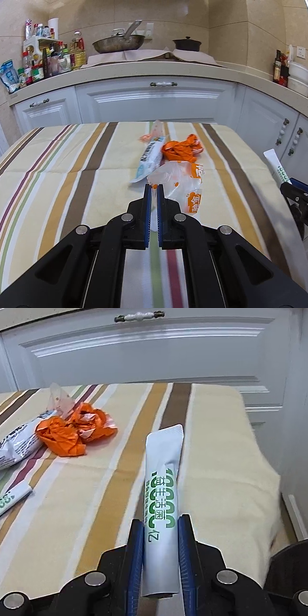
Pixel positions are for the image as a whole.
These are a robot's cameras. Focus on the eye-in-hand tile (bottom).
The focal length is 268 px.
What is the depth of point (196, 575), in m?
0.081
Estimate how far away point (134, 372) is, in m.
0.659
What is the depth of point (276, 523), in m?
0.205
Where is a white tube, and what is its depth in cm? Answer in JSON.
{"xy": [163, 490], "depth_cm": 13.4}
